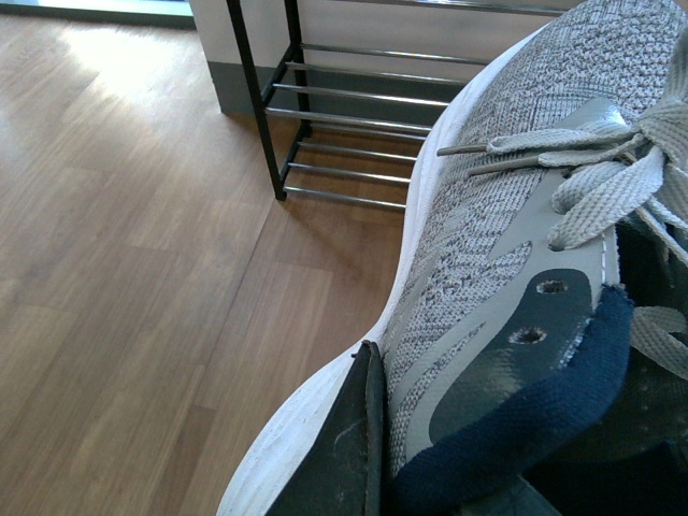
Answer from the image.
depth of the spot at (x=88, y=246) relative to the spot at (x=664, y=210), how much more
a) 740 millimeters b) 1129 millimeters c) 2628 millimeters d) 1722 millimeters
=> a)
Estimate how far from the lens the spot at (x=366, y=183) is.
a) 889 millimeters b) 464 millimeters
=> a)
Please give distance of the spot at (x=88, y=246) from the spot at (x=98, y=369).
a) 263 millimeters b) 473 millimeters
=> a)
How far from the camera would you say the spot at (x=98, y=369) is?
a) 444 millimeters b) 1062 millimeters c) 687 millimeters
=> c)
